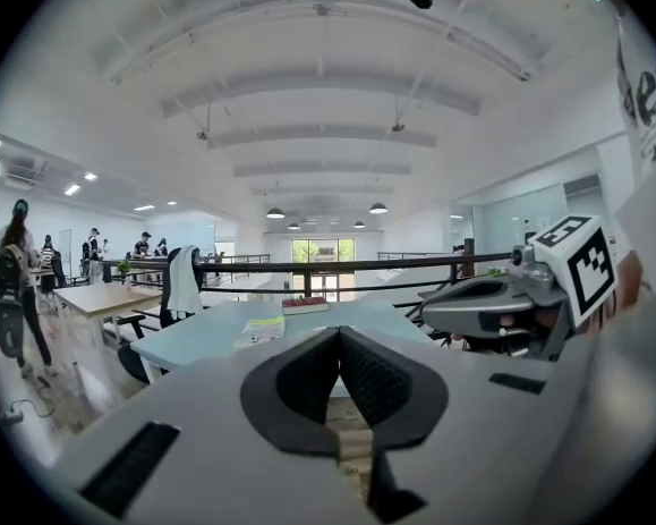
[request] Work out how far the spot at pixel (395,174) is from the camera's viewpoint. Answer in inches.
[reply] It's roughly 182.0 in from the lens.
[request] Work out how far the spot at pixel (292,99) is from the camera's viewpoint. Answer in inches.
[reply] 88.7 in, roughly.
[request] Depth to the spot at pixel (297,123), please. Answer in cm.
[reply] The spot at pixel (297,123) sits about 294.9 cm away.
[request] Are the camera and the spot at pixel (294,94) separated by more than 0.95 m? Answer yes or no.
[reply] Yes
